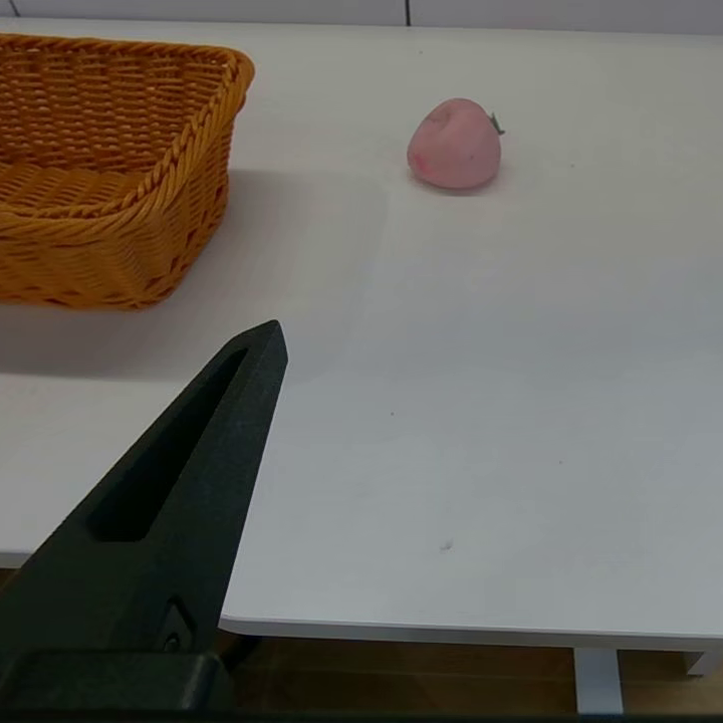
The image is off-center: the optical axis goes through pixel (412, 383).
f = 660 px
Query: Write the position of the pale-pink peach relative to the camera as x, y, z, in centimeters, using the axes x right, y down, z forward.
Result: (2.5, -14.8, 39.7)
